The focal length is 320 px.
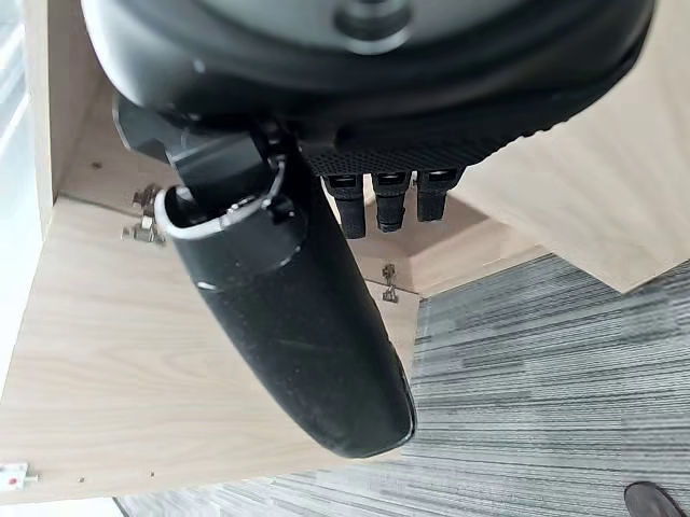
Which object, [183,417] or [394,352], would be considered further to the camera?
[183,417]

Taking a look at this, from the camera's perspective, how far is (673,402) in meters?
0.44

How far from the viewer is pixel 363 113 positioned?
0.06 metres

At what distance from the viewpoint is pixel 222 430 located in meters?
0.46

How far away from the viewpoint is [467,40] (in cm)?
4.9

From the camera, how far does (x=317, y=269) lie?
2.74 inches

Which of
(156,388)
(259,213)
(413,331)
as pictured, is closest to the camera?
(259,213)

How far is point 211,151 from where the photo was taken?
0.194ft

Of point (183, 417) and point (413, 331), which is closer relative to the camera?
point (183, 417)

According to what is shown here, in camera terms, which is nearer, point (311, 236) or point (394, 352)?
point (311, 236)

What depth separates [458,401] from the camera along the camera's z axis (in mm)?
696

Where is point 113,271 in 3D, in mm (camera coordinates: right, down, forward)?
(-302, 3, 427)

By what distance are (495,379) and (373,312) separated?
0.67 m

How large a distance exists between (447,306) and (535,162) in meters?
0.54

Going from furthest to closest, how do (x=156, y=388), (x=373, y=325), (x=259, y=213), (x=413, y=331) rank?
(x=413, y=331), (x=156, y=388), (x=373, y=325), (x=259, y=213)

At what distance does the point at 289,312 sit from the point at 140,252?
464 mm

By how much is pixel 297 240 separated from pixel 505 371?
0.69 meters

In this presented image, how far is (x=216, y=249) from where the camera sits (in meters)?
0.06

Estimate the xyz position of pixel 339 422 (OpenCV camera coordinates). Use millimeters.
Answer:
(-2, 44, 93)

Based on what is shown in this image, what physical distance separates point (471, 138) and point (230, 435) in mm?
517

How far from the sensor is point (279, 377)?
7.9cm

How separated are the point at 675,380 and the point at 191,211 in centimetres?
64.0

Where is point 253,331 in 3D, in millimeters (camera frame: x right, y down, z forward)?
(-20, 14, 71)
